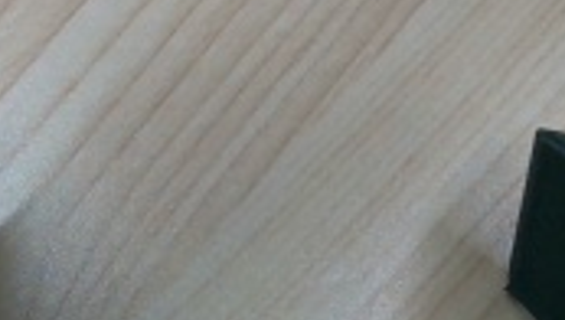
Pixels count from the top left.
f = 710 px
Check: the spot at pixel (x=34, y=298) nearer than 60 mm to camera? no
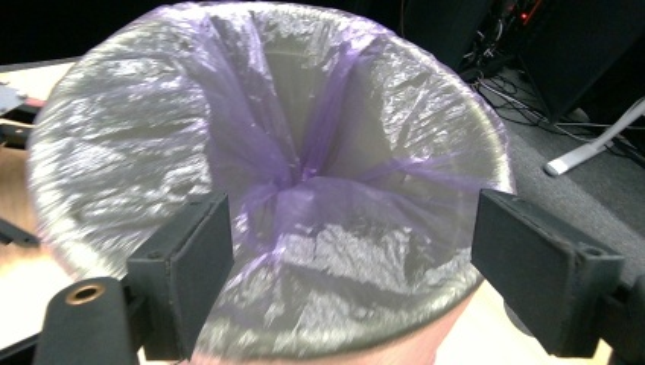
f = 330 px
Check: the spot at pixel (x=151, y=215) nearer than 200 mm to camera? yes
